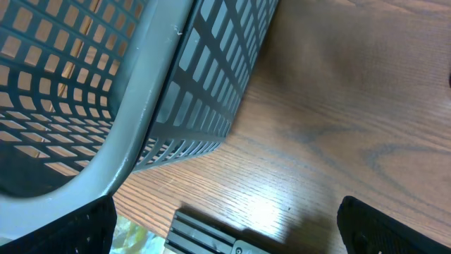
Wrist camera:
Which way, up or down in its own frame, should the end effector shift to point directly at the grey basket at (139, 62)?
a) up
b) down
a) up

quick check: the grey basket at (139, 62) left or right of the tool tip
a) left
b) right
a) left

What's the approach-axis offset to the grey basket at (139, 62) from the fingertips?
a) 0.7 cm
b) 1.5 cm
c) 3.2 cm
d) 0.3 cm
c) 3.2 cm

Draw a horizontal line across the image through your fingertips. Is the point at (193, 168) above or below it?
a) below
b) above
b) above

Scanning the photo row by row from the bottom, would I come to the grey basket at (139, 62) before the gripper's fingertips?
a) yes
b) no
b) no

